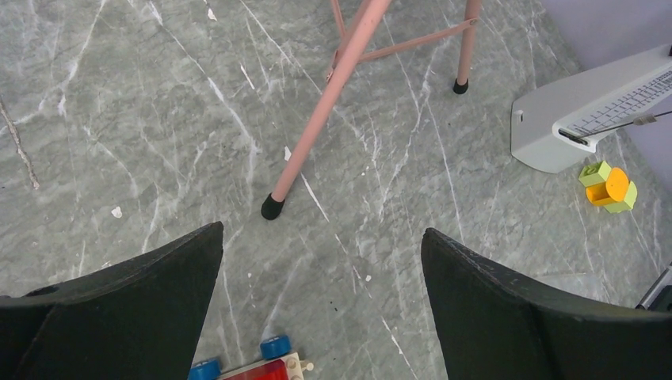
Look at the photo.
### Estimate the camera's range to the point at (258, 274).
A) 28.8 inches
B) 6.2 inches
C) 2.9 inches
D) 13.4 inches
D) 13.4 inches

### Quick one: depth of the point at (182, 343)?
A) 4.4 inches
B) 22.1 inches
C) 12.9 inches
D) 7.5 inches
A) 4.4 inches

### From this vantage point, how far off is the point at (331, 269)?
A) 21.4 inches
B) 14.4 inches
B) 14.4 inches

### Please tell me the depth of the point at (420, 165) as seen from the camera.
A) 47.9 inches
B) 10.5 inches
C) 17.4 inches
D) 28.9 inches
C) 17.4 inches

